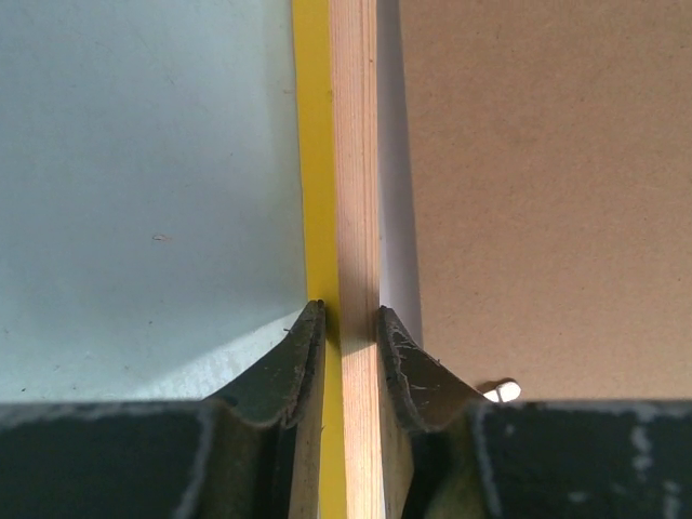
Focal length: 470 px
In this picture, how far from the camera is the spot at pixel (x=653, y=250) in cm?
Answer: About 19.0 cm.
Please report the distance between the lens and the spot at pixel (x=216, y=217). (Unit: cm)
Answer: About 12.8 cm.
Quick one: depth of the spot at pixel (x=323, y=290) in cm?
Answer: About 14.2 cm.
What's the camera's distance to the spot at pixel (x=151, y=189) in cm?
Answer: About 11.8 cm.
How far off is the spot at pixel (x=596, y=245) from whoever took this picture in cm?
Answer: About 18.1 cm.
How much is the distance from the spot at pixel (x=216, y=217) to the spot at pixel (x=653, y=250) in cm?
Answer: About 17.6 cm.
